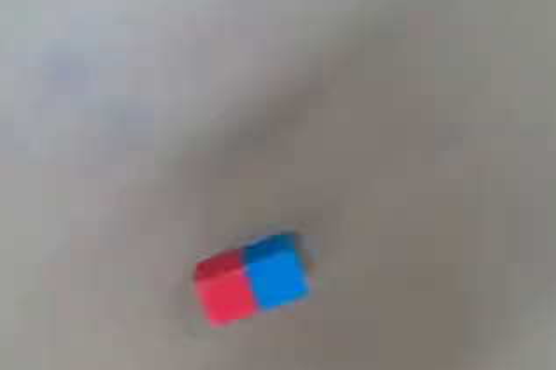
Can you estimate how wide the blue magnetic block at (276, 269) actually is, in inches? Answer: Approximately 1.4 in
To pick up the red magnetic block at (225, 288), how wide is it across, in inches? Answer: Approximately 1.3 in
